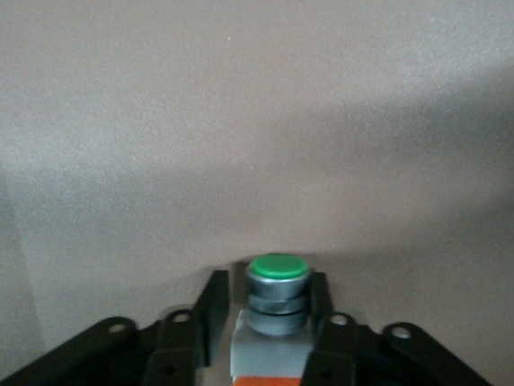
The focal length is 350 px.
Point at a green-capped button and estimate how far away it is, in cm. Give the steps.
Location: (276, 266)
Edge pixels: (250, 266), (308, 266)
Size in pixels = 308 - 250 = 58 px
True size ≈ 2.4 cm
Distance from the camera = focal length × true size / size in pixels = 350 × 2.4 / 58 = 14.5 cm
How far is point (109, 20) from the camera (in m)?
0.15
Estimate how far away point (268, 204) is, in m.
0.16
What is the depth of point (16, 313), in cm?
16.3
